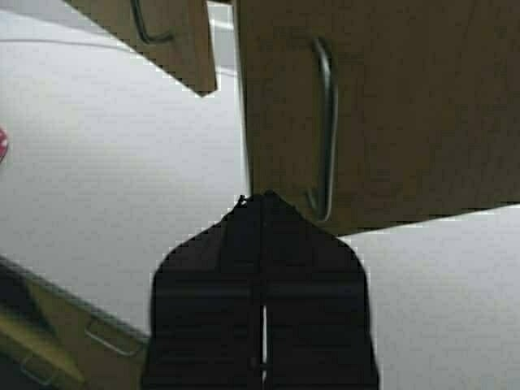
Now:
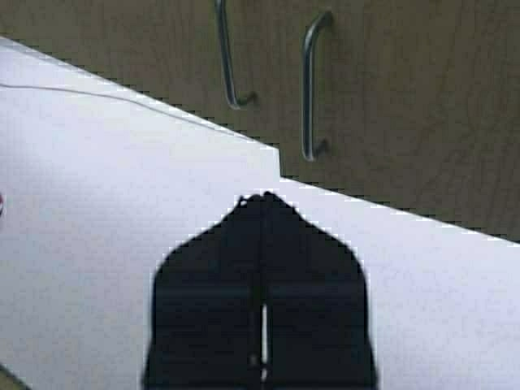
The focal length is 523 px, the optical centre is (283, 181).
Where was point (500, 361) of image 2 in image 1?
[475, 234]
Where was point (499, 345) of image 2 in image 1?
[474, 223]
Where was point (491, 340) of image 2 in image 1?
[467, 219]
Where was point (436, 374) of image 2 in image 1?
[423, 247]
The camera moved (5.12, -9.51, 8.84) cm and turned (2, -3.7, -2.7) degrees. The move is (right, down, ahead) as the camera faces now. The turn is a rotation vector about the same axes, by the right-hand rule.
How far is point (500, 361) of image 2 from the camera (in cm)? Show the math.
In image 1: (475, 234)
Lens distortion: small
With the camera's turn undone = (475, 234) rotated by (-2, 3.7, 2.7) degrees = (512, 264)
Parallax in y = 264 - 361 = -97 px
Pixels from centre = 264 - 181 = 83 px
Depth = (focal length * move down - pixels from centre * move ahead) / parallax = (523 * (-9.51) - 83 * 8.84) / (-97) = (-4973.73 - 733.72) / (-97) = -5707.45 / (-97) = 58.8 cm
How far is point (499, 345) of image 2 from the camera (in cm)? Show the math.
In image 1: (474, 223)
Lens distortion: small
With the camera's turn undone = (474, 223) rotated by (-2, 3.7, 2.7) degrees = (511, 253)
Parallax in y = 253 - 345 = -92 px
Pixels from centre = 253 - 181 = 72 px
Depth = (focal length * move down - pixels from centre * move ahead) / parallax = (523 * (-9.51) - 72 * 8.84) / (-92) = (-4973.73 - 636.48) / (-92) = -5610.21 / (-92) = 61.0 cm
